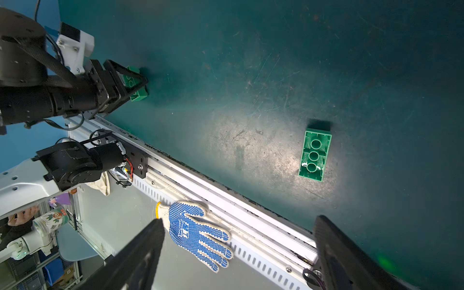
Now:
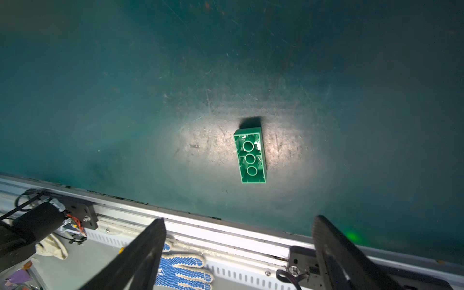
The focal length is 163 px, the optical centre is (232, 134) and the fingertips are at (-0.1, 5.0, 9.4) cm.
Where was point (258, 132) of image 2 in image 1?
[330, 134]
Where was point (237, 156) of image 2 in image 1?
[303, 150]
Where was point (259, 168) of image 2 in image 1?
[320, 166]
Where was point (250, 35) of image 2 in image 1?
[348, 51]
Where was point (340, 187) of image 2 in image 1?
[392, 209]
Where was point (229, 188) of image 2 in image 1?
[278, 179]
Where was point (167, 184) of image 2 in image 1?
[221, 158]
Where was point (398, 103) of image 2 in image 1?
out of view
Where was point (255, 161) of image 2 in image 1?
[318, 159]
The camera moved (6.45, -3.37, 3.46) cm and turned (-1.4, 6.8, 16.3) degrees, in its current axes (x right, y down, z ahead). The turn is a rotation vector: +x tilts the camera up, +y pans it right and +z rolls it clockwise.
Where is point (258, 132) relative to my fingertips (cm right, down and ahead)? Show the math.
In image 1: (330, 134)
Lens distortion: small
Corrected for the turn = (330, 134) rotated by (1.4, -6.8, -16.3) degrees = (302, 107)
Parallax in x = 302 - 258 = 44 px
Pixels from centre = 302 - 232 = 70 px
Depth = (focal length * move right - pixels from centre * move ahead) / parallax = (163 * 6.45 - 70 * 3.46) / 44 = (1051.35 - 242.2) / 44 = 809.15 / 44 = 18.4 cm
Right of the camera = (x - centre x) * depth / focal length = (258 - 232) * 18.4 / 163 = 2.9 cm
Down from the camera = (y - centre y) * depth / focal length = (132 - 134) * 18.4 / 163 = -0.2 cm
Offset = (right, down, depth) - fingertips = (2.9, -0.2, 18.4) - (-0.1, 5.0, 9.4) = (3.0, -5.2, 9.0) cm
Between the fingers? no
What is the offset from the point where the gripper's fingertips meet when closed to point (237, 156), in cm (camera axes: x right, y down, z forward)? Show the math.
In image 1: (303, 150)
Lens distortion: small
Corrected for the turn = (303, 150) rotated by (1.4, -6.8, -16.3) degrees = (282, 128)
Parallax in x = 282 - 237 = 45 px
Pixels from centre = 282 - 232 = 50 px
Depth = (focal length * move right - pixels from centre * move ahead) / parallax = (163 * 6.45 - 50 * 3.46) / 45 = (1051.35 - 173) / 45 = 878.35 / 45 = 19.5 cm
Right of the camera = (x - centre x) * depth / focal length = (237 - 232) * 19.5 / 163 = 0.6 cm
Down from the camera = (y - centre y) * depth / focal length = (156 - 134) * 19.5 / 163 = 2.6 cm
Offset = (right, down, depth) - fingertips = (0.6, 2.6, 19.5) - (-0.1, 5.0, 9.4) = (0.7, -2.4, 10.1) cm
Between the fingers? no
